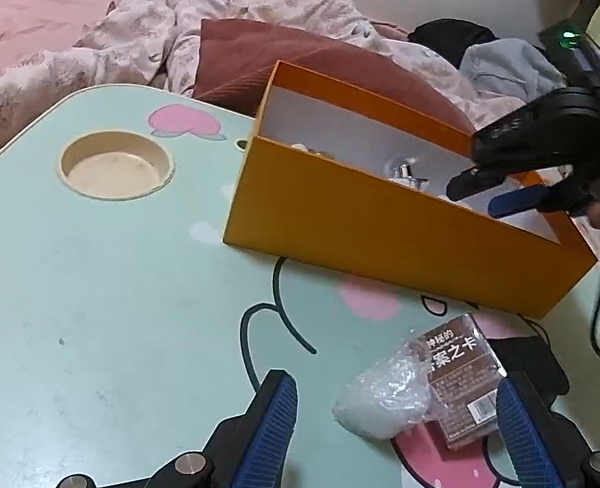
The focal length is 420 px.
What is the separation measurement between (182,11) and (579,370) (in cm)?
78.0

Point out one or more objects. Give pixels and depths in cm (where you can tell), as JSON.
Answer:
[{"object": "orange box", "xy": [396, 231], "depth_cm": 22.1}, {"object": "table", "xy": [53, 328], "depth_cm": 15.6}, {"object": "brown card pack", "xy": [461, 382], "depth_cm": 16.5}, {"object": "round cup hollow", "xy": [116, 163], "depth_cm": 25.6}, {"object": "black block", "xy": [529, 362]}, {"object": "crumpled clear plastic wad", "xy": [387, 397]}]

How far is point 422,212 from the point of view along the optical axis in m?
0.212

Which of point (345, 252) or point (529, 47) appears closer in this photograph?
point (345, 252)

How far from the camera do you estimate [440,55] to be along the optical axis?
1.061 m

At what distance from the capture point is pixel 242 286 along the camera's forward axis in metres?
0.211

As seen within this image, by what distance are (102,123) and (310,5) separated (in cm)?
75.8

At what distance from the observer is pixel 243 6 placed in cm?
87.2

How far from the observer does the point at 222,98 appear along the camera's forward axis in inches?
13.86

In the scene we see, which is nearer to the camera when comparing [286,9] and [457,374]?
[457,374]

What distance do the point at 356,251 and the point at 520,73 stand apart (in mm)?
1097

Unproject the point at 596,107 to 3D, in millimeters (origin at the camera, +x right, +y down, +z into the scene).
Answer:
(143, -73, 165)

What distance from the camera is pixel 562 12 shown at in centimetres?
110.3

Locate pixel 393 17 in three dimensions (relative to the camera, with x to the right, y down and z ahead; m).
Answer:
(0.268, -0.749, 1.223)

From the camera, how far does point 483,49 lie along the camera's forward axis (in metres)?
1.056

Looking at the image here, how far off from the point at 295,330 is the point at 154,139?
17.4 cm

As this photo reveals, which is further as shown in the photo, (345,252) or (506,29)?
(506,29)

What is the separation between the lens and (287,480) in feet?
0.466
